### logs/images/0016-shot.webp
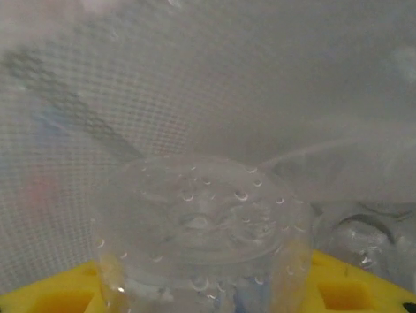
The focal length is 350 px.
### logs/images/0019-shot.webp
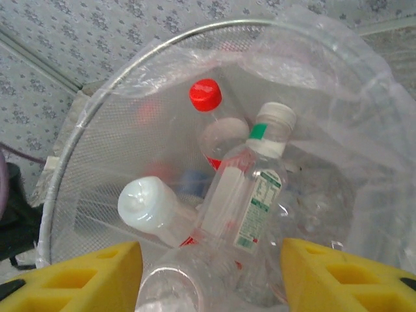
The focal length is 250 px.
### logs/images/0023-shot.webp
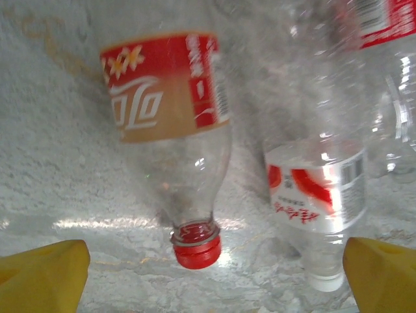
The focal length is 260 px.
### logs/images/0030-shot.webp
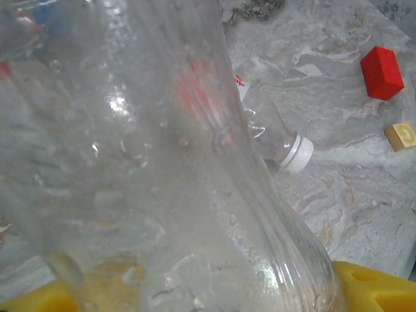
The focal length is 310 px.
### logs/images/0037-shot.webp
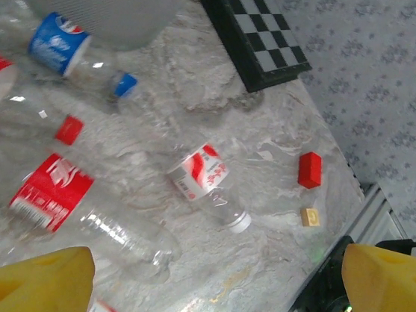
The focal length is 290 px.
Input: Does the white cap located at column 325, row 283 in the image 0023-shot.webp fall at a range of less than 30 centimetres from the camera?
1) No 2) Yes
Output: 2
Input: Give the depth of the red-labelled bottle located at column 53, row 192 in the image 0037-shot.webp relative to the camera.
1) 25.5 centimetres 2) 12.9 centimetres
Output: 1
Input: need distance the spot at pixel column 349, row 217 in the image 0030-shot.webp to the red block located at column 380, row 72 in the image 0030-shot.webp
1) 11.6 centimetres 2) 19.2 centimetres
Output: 2
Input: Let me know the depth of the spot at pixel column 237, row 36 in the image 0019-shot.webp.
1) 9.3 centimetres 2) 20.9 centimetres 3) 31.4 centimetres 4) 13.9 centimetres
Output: 2
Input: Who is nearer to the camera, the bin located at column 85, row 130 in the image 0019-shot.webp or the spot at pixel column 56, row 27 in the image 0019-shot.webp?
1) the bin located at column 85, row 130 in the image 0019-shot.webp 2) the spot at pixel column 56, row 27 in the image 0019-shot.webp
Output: 1
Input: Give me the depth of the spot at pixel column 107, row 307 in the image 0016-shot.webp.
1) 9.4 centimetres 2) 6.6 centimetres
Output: 2
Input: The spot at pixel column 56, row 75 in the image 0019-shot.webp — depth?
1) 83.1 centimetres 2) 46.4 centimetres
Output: 1
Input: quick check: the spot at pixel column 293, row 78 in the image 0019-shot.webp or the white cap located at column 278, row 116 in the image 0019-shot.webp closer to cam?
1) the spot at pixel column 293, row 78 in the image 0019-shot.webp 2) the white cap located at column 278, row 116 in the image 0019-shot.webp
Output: 1
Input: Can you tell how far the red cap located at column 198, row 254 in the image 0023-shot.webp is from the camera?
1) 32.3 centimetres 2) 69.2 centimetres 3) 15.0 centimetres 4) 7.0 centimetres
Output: 3
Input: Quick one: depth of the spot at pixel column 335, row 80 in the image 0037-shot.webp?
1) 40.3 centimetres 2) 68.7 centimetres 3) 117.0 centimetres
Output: 2
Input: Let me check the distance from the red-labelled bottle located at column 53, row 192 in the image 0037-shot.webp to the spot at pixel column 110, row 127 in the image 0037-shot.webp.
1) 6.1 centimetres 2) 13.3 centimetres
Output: 2
